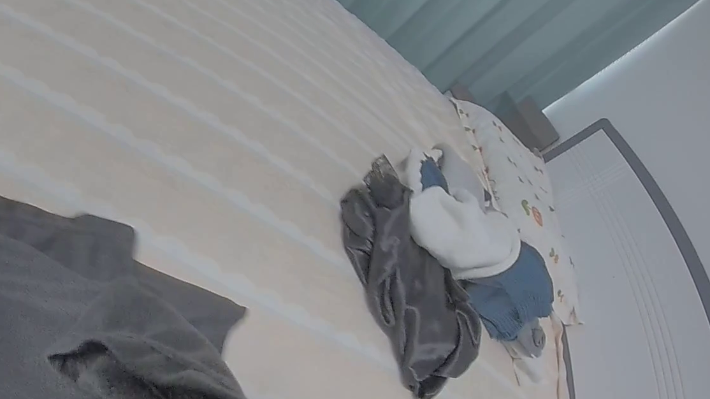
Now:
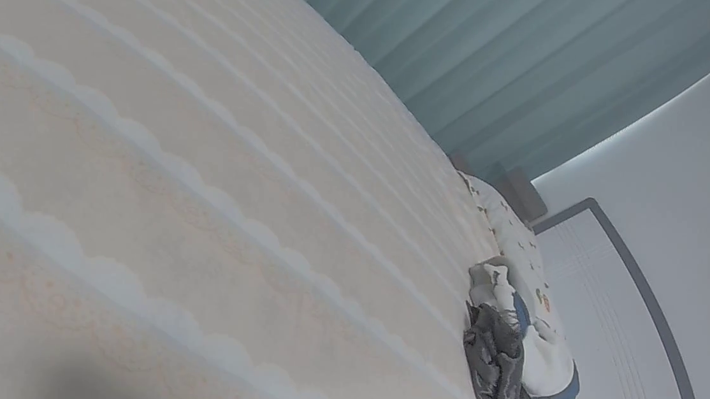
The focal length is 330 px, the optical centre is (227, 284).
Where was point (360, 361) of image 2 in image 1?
[103, 160]
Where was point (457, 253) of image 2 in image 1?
[383, 144]
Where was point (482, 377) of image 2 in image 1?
[357, 233]
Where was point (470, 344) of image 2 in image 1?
[344, 203]
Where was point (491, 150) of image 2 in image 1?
[493, 80]
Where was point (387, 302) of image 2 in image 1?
[176, 134]
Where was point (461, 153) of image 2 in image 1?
[462, 85]
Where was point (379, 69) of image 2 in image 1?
[357, 8]
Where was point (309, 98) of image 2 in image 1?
[167, 13]
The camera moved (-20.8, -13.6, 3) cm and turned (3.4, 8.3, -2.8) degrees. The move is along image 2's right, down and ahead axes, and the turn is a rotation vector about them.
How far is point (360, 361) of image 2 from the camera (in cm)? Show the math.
Match in image 1: (103, 160)
Lens distortion: too large to triangulate
Estimated depth ≈ 19.6 cm
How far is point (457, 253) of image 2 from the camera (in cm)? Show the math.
Match in image 1: (383, 144)
Lens distortion: too large to triangulate
Estimated depth ≈ 48.8 cm
